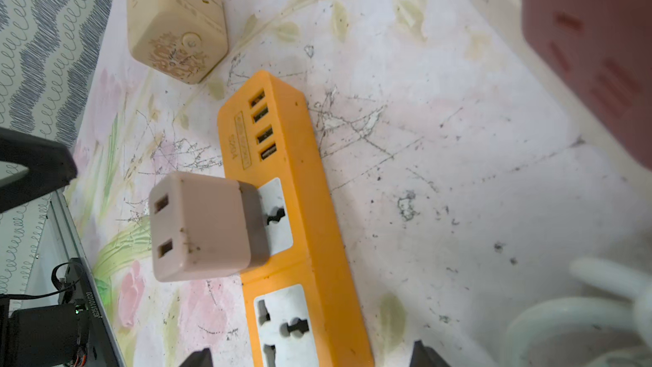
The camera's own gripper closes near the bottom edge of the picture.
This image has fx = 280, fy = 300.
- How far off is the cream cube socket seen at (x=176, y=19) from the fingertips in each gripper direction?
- Left by 93 millimetres; up by 108 millimetres; forward by 164 millimetres.
